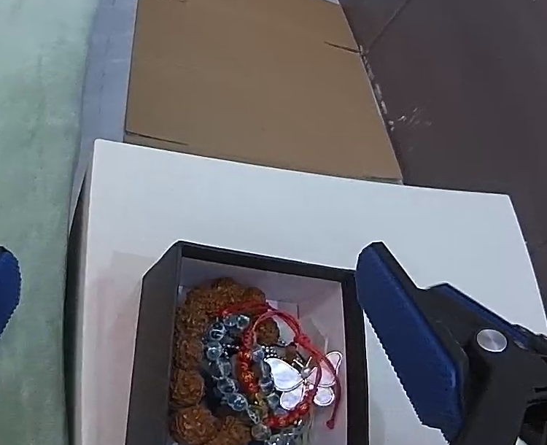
whats closer to the camera the surface at column 438, row 221 or the surface at column 475, row 101

surface at column 438, row 221

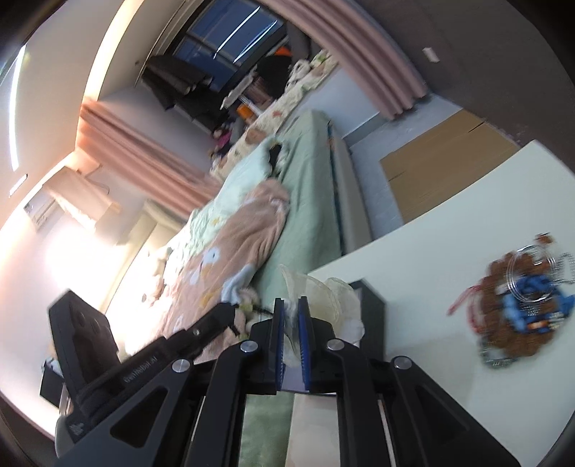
whats closer to the camera the surface at column 123, row 250 or the surface at column 413, row 101

surface at column 413, row 101

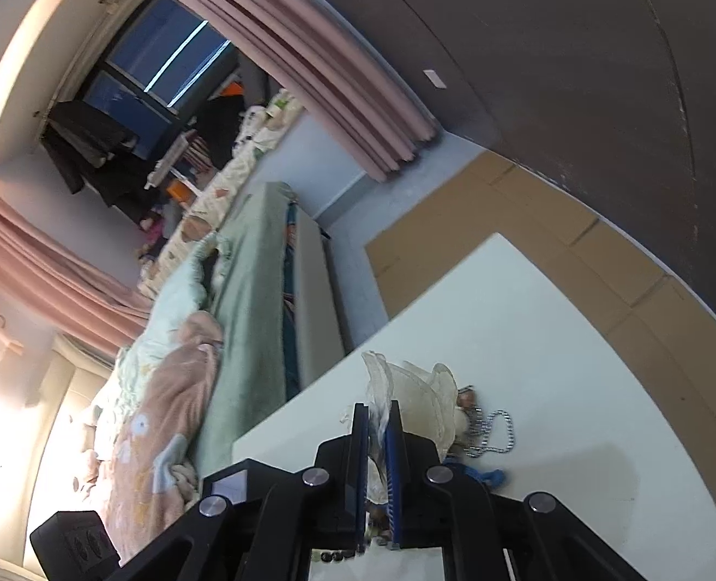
whats closer to the camera the surface at column 364, row 160 or the surface at column 338, row 484

surface at column 338, row 484

